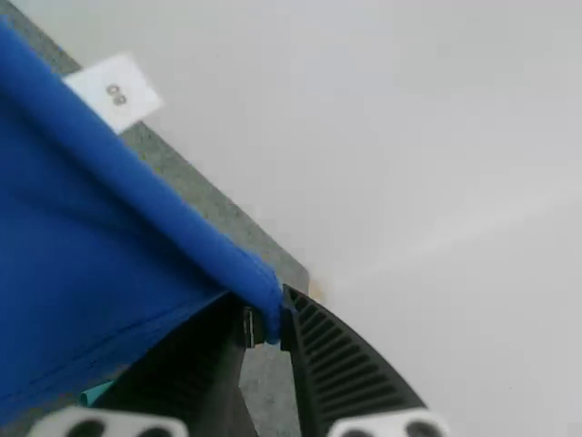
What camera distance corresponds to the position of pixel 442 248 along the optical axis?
0.63 m

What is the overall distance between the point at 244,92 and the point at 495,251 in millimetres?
401

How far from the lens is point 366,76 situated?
0.46m

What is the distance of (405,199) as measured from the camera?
1.941 ft

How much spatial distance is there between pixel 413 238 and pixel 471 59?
0.29m

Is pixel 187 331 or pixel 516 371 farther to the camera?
pixel 516 371

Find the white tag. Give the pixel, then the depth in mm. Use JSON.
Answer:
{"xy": [114, 92], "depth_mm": 476}

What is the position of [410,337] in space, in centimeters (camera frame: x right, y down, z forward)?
(16.2, 17.3, 60.0)

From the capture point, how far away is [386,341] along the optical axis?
2.020 feet

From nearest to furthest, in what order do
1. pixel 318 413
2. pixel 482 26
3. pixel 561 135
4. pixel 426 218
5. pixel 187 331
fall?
pixel 318 413 → pixel 187 331 → pixel 482 26 → pixel 561 135 → pixel 426 218

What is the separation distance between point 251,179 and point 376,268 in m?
0.26

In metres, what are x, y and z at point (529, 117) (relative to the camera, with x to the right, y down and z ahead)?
(0.269, -0.118, 0.481)

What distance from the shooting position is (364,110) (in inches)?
19.49

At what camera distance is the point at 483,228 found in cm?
58.9

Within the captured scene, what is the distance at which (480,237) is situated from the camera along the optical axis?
1.949 feet

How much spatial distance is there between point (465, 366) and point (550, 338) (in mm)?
109

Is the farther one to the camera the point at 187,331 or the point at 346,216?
the point at 346,216

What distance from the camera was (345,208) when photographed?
61.7cm
